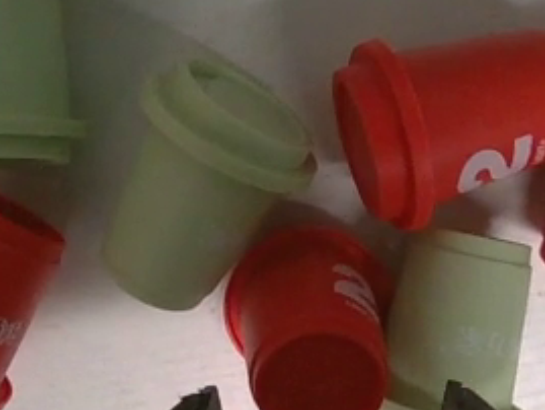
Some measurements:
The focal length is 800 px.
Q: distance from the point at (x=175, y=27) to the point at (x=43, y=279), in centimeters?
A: 5.9 centimeters
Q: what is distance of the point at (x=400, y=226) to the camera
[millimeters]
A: 155 millimeters
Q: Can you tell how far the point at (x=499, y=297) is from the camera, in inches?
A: 6.1 inches
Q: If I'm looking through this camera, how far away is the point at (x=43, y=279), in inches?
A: 6.4 inches
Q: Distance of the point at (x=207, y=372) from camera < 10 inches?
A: yep
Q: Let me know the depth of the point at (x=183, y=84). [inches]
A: 5.7 inches
